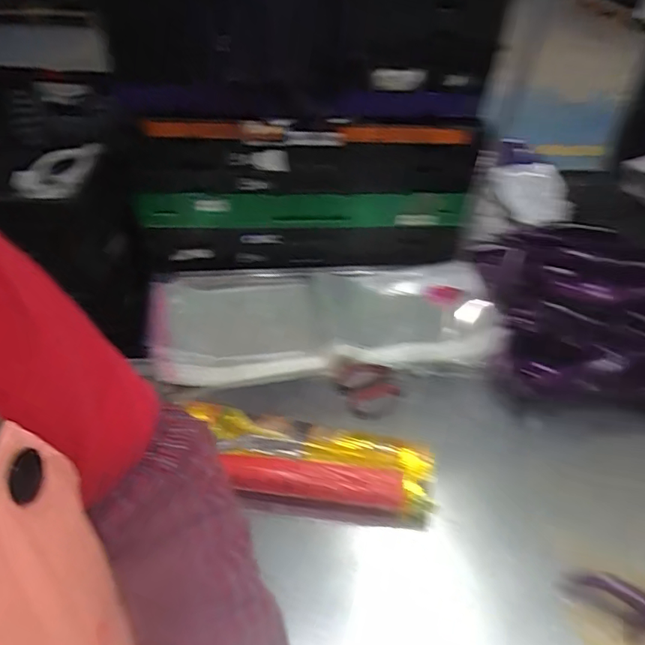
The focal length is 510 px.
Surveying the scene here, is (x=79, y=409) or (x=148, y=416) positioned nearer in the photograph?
(x=79, y=409)

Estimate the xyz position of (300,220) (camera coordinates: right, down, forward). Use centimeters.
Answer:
(-4.1, -19.1, 94.6)

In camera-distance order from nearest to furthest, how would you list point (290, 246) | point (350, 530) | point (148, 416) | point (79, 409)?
point (79, 409), point (148, 416), point (350, 530), point (290, 246)

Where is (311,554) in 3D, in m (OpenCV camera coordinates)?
(-0.013, 0.275, 0.601)

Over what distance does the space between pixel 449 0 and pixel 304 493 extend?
0.757 m

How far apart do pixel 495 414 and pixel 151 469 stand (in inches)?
21.97

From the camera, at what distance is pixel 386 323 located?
0.881m

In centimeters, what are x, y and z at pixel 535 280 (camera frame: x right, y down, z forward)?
(35.0, -7.0, 83.6)

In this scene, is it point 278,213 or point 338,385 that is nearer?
point 338,385

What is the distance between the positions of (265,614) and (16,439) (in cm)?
24.1

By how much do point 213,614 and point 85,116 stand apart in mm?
1395

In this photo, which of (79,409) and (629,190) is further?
(629,190)

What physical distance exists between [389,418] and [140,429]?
0.473 metres

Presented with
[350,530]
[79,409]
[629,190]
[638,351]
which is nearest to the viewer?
[79,409]

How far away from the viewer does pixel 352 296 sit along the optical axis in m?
0.904

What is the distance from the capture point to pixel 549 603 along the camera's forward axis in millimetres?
585

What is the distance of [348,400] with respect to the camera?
0.773m

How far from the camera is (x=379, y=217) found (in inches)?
37.92

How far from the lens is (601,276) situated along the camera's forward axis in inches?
31.89

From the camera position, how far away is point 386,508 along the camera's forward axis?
24.30 inches

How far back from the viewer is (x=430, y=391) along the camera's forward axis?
79.2cm

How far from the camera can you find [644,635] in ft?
1.826

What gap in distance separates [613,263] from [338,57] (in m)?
0.570
